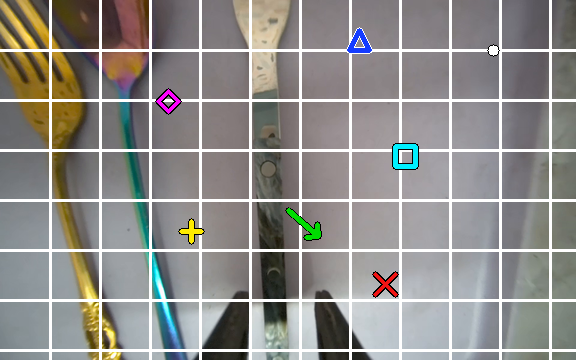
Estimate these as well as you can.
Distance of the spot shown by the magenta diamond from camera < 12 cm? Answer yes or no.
Yes

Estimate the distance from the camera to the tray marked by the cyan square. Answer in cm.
9.4 cm

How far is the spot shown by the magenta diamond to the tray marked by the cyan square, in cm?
10.9 cm

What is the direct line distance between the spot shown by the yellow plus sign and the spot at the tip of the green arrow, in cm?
6.1 cm

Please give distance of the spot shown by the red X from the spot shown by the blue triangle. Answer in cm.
10.9 cm

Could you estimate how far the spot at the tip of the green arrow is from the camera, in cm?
9.9 cm

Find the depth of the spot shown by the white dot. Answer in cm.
8.8 cm

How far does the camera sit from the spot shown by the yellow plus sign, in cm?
9.6 cm

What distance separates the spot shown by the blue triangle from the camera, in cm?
8.6 cm

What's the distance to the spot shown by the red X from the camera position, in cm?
10.5 cm

